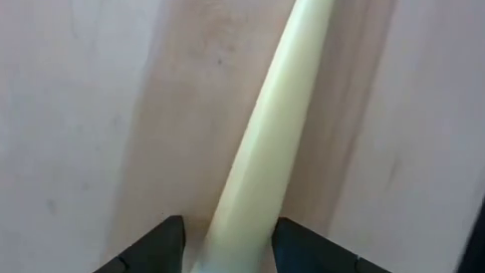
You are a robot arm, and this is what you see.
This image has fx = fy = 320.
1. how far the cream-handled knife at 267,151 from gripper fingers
1.2 inches
